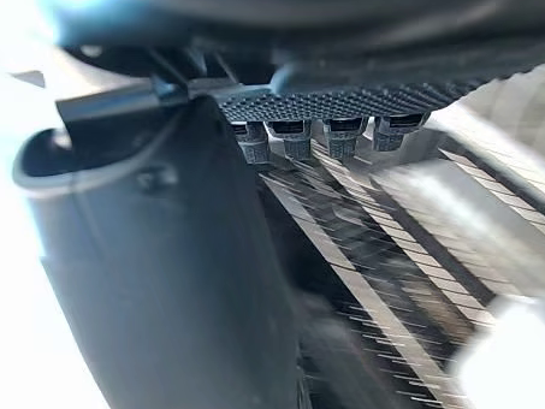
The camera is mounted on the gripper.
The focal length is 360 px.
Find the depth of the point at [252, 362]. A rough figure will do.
6 centimeters.
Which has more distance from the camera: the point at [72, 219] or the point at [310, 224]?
The point at [310, 224].
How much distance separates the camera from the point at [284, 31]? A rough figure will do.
5 centimeters.
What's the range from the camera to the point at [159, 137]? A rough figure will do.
5 centimeters.
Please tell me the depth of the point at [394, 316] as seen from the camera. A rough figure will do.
37 centimeters.
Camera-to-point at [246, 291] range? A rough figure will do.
6 centimeters.
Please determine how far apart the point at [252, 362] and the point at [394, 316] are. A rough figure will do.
35 centimeters.
